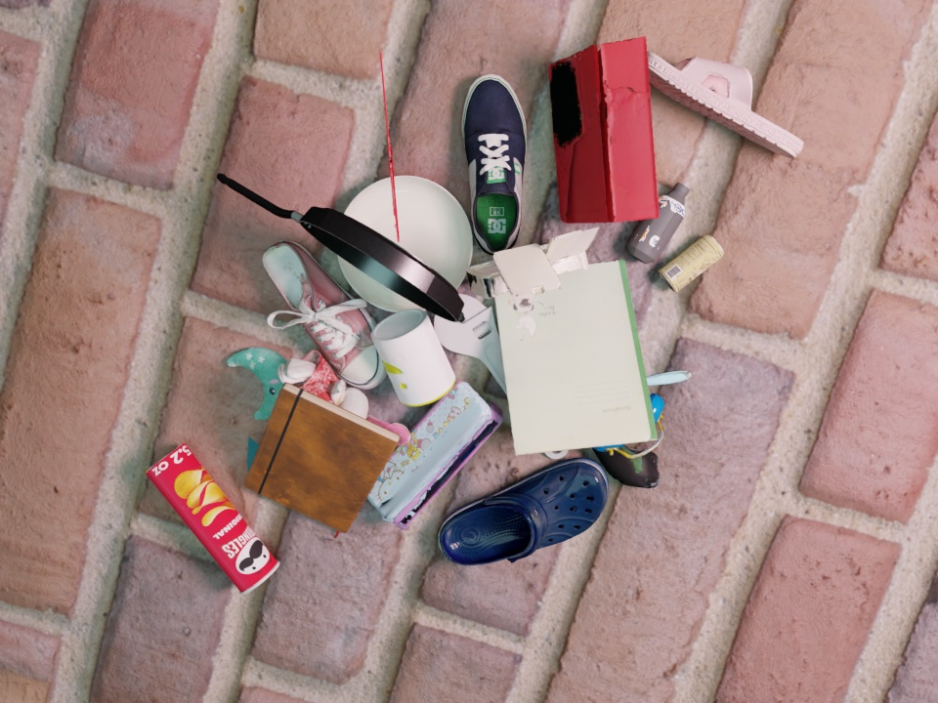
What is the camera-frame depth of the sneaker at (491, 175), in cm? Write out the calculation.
Edges: (488, 74), (504, 250)
Physical size across the line of sight ≈ 23.0 cm
Size in pixels = √((504 - 488)² + (250 - 74)²) = 177 px
Focal length ≈ 900 px
Depth = focal length · physical size / size in pixels = 900 · 23.0 / 177 = 116.9 cm
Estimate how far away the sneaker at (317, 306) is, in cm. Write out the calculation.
Edges: (263, 266), (385, 375)
Physical size across the line of sight ≈ 22.0 cm
Size in pixels = √((385 - 263)² + (375 - 266)²) = 164 px
Depth = focal length · physical size / size in pixels = 900 · 22.0 / 164 = 120.7 cm
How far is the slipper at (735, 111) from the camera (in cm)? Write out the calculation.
Edges: (647, 61), (803, 143)
Physical size across the line of sight ≈ 22.2 cm
Size in pixels = √((803 - 647)² + (143 - 61)²) = 176 px
Depth = focal length · physical size / size in pixels = 900 · 22.2 / 176 = 113.5 cm
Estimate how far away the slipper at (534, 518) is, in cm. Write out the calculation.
Edges: (442, 552), (608, 479)
Physical size across the line of sight ≈ 24.8 cm
Size in pixels = √((608 - 442)² + (552 - 479)²) = 181 px
Depth = focal length · physical size / size in pixels = 900 · 24.8 / 181 = 123.3 cm
